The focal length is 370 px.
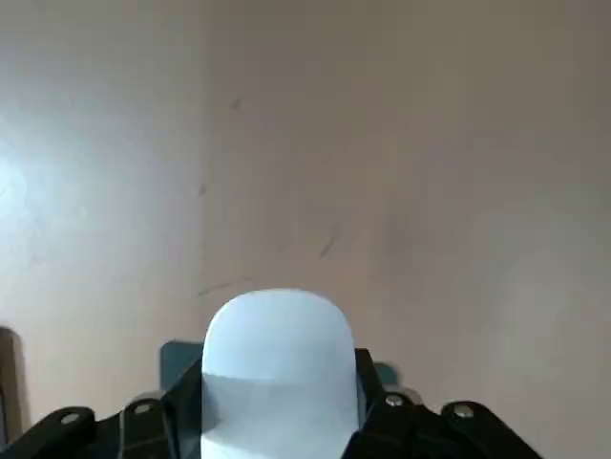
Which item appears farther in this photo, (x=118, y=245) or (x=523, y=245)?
(x=118, y=245)

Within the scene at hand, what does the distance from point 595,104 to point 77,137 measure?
297mm

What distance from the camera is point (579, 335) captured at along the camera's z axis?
8.67 inches

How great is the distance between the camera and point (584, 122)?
19.8cm

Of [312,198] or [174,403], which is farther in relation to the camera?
[312,198]

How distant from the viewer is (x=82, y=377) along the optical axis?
10.24 inches

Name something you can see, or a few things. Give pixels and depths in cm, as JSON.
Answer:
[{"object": "white mouse", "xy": [277, 373], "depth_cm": 12.2}]

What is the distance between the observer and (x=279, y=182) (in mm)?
220

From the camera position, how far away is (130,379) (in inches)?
10.11

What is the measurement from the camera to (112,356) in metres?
0.254

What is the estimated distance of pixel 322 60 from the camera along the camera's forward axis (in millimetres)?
204

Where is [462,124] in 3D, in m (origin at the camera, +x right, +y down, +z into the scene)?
(0.086, -0.059, 0.204)

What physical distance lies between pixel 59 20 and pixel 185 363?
22.4cm

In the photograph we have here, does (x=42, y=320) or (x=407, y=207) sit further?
(x=42, y=320)

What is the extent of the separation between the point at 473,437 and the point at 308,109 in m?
0.174

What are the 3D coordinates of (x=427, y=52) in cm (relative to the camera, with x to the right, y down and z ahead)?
(6.5, -9.7, 19.8)

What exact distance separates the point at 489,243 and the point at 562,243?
1.61 inches

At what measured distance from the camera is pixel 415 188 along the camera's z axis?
0.213m
